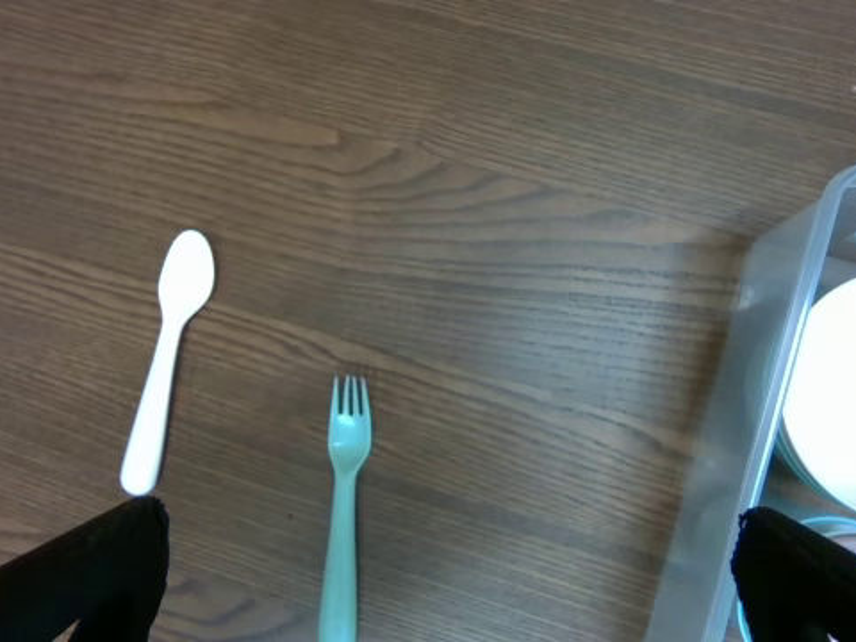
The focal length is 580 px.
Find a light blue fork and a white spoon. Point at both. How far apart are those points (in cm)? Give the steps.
Light blue fork: at (350, 419), depth ≈ 33.8 cm
White spoon: at (188, 270), depth ≈ 34.7 cm
Difference across the image ≈ 13.3 cm
Depth difference = 34.7 - 33.8 = 0.9 cm
Straight-line distance = √(difference across the image² + depth difference²) = √(13.3² + 0.9²) = 13.3 cm
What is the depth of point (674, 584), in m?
0.328
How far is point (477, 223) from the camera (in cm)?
35.1
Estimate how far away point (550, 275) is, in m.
0.347
